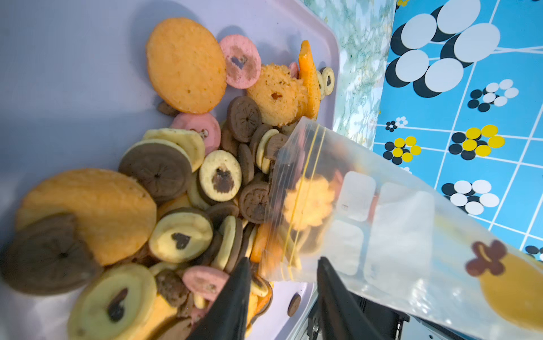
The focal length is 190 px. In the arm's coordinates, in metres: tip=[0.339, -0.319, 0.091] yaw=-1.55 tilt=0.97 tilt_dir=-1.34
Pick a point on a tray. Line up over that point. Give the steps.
Tray: at (80, 99)
Where the gripper would land: (237, 241)
Gap right in the picture ≈ -0.042 m
Gap up in the picture ≈ 0.076 m
Picture right, in the arm's axes = (cos(yaw), sin(yaw)) = (cos(-1.55), sin(-1.55)) = (0.021, -1.000)
Picture up, in the arm's axes = (-sin(yaw), cos(yaw)) = (1.000, 0.021)
Move = gap right · picture right + gap up · picture up = -0.042 · (0.021, -1.000) + 0.076 · (1.000, 0.021) = (0.075, 0.044) m
New position = tip + move = (0.339, -0.319) + (0.075, 0.044) = (0.414, -0.275) m
Length of the move = √(0.075² + 0.044²) = 0.087 m
Lined up before the move (within 0.02 m)? 0.087 ≥ 0.02, so no
